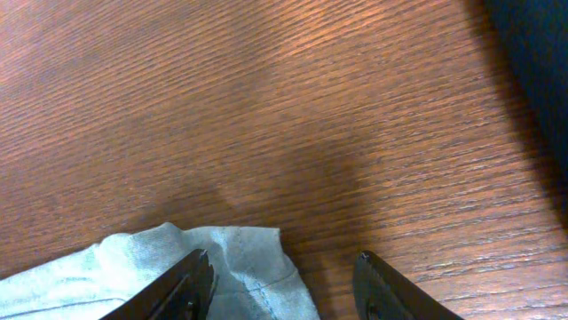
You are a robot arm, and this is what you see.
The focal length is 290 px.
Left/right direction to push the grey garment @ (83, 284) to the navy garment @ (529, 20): right.
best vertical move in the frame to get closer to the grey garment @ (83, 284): down
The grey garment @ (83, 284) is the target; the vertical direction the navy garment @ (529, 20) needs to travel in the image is down.
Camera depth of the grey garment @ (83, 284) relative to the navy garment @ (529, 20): farther.
